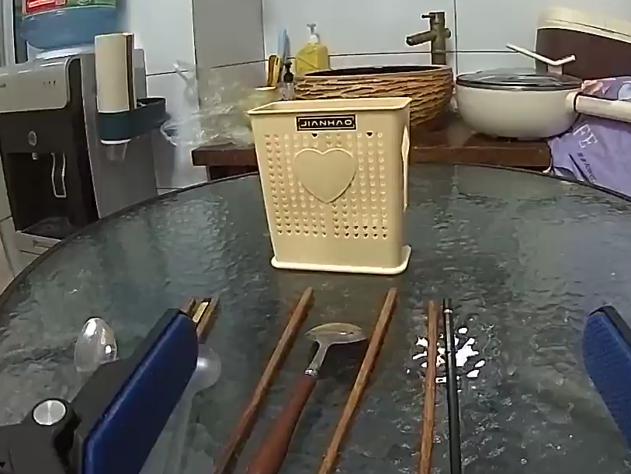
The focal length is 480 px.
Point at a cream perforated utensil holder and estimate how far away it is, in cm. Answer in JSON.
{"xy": [333, 162], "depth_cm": 41.8}
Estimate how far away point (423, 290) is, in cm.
41.2
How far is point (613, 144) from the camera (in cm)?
86.5
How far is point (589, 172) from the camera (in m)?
0.870
